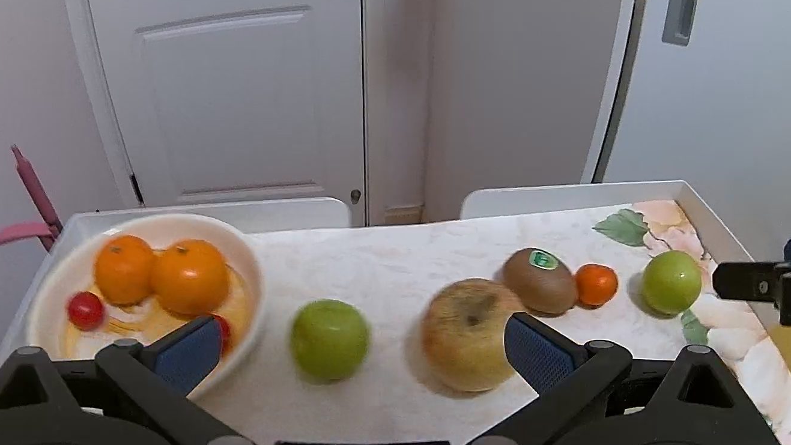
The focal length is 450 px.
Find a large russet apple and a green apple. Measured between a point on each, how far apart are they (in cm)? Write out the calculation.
Large russet apple: pixel (463, 322), depth ~ 26.3 cm
Green apple: pixel (330, 332), depth ~ 27.4 cm
Gap in the image plane ~ 8.2 cm
Depth gap = 27.4 - 26.3 = 1.1 cm
Straight-line distance = sqrt(gap in the image plane**2 + depth gap**2) = sqrt(8.2**2 + 1.1**2) = 8.3 cm
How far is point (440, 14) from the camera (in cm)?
104.9
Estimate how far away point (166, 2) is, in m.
1.017
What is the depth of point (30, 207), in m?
0.857
